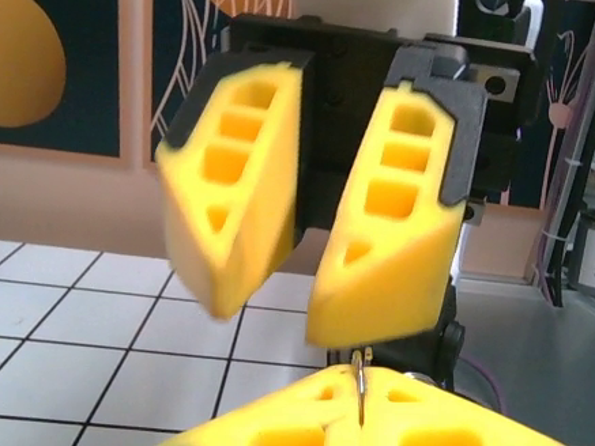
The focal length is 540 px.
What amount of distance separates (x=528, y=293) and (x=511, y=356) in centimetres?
16.7

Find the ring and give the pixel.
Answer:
(360, 384)

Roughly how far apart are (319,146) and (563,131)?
0.64 meters

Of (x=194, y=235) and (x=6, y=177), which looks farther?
(x=6, y=177)

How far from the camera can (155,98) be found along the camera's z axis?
72.2 cm

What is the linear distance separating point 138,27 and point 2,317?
373 mm

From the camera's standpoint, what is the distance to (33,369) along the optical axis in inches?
20.44

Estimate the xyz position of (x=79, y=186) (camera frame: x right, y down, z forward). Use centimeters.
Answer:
(-30.0, -5.1, 77.3)

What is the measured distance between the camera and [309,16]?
0.16 m

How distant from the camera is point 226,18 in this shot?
2.209 feet

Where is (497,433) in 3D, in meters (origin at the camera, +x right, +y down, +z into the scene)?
(0.026, 0.027, 0.068)

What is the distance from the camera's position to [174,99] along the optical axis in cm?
72.0

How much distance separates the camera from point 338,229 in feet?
0.35

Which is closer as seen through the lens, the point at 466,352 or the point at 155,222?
the point at 466,352

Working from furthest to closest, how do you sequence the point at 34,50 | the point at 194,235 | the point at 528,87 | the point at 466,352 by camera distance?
the point at 34,50
the point at 466,352
the point at 528,87
the point at 194,235

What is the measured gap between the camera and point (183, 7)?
26.49 inches

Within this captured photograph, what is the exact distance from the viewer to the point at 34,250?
28.36 inches

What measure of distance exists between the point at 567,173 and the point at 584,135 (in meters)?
0.06
